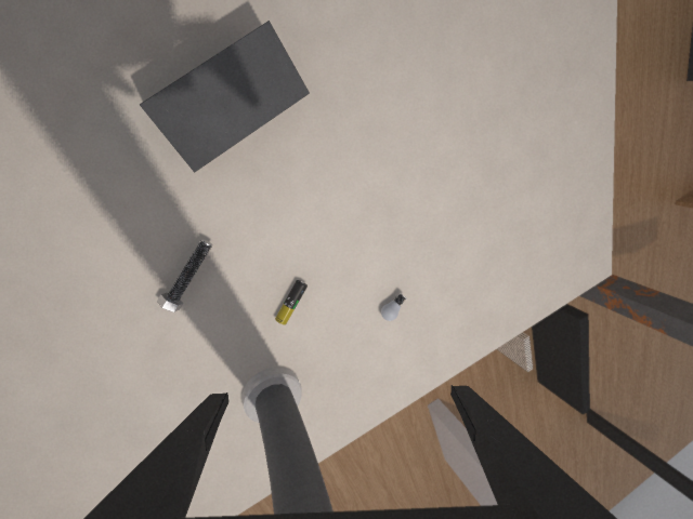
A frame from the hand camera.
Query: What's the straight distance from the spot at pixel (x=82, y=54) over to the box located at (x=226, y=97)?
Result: ~0.149 m
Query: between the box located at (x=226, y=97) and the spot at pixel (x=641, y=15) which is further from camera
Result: the spot at pixel (x=641, y=15)
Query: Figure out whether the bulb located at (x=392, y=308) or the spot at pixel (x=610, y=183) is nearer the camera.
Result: the bulb located at (x=392, y=308)
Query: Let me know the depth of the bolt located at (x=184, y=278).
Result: ~0.455 m
